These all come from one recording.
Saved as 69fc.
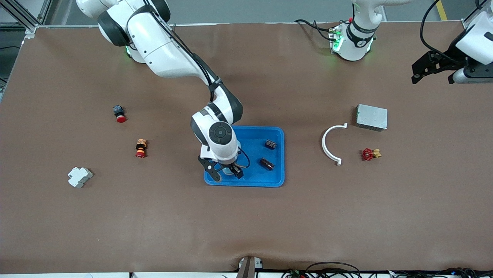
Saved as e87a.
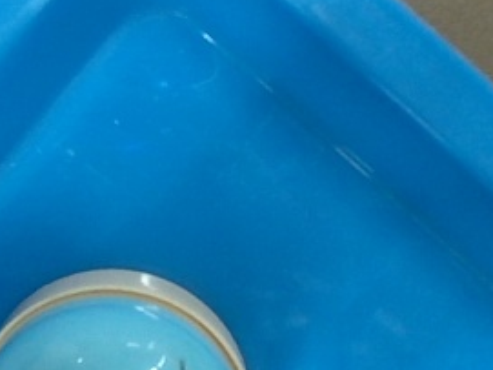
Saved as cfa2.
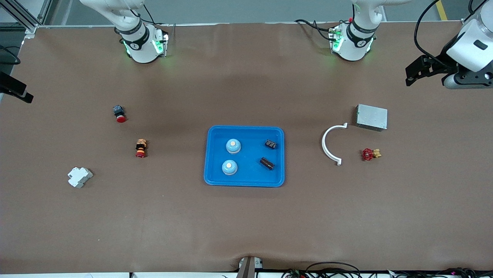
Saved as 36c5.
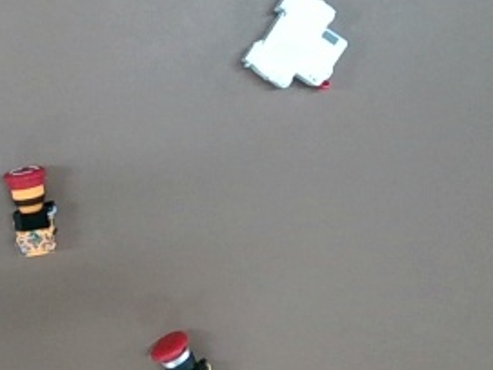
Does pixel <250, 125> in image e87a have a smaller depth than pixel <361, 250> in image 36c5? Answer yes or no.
Yes.
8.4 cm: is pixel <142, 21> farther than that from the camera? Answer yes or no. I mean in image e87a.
Yes.
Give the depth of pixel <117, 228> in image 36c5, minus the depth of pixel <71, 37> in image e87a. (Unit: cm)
50.5 cm.
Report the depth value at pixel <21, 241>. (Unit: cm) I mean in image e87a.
Roughly 15.9 cm.
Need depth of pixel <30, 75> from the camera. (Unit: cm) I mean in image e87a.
Roughly 13.9 cm.
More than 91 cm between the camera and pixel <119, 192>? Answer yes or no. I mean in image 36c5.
No.
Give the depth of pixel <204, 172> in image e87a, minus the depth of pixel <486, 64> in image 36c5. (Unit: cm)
-50.2 cm.
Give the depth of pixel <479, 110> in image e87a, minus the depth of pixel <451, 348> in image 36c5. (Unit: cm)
-56.3 cm.
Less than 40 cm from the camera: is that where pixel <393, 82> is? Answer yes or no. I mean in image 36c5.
No.
